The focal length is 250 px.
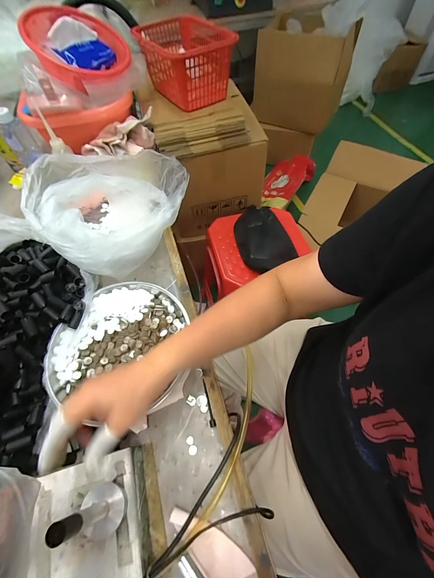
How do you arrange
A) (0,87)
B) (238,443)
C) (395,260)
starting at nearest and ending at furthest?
(395,260), (238,443), (0,87)

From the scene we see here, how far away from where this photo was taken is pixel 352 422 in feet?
0.837

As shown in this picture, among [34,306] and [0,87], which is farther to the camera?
[0,87]

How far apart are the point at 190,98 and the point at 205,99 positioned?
4.2 cm

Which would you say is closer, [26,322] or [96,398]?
[96,398]

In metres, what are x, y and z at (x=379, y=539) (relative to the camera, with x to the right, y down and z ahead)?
(0.171, 0.265, 0.268)

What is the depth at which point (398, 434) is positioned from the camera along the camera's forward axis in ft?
0.731

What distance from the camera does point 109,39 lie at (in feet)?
2.170

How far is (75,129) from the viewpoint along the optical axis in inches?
24.29

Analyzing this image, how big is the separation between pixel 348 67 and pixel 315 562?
6.720ft

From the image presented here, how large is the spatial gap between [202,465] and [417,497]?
0.806 ft

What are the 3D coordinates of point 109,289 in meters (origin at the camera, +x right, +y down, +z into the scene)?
(-0.199, 0.001, 0.467)

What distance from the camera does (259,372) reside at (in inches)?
19.11

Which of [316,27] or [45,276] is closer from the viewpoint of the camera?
[45,276]

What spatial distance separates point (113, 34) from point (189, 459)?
0.976m

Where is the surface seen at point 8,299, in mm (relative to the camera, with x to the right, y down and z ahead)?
(-342, 17, 416)

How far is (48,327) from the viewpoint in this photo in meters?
0.418

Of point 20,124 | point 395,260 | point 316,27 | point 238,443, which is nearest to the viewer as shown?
point 395,260

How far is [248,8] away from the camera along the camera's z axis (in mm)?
1222

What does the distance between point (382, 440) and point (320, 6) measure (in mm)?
1697

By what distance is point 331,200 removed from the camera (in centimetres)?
117.1

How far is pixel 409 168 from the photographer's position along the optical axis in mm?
1214

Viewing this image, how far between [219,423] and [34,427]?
0.267m
